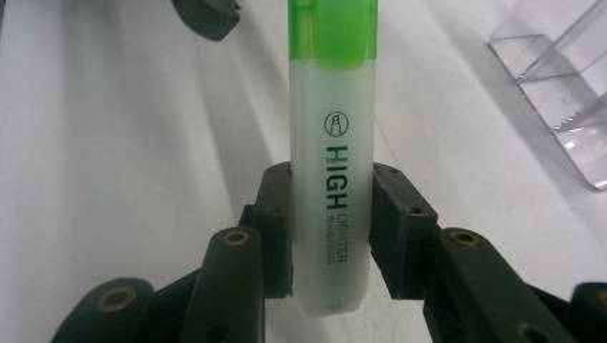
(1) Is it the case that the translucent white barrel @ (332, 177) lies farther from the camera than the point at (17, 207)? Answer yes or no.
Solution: no
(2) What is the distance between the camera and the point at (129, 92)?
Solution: 17.5 cm
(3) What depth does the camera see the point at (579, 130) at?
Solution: 19.1 cm
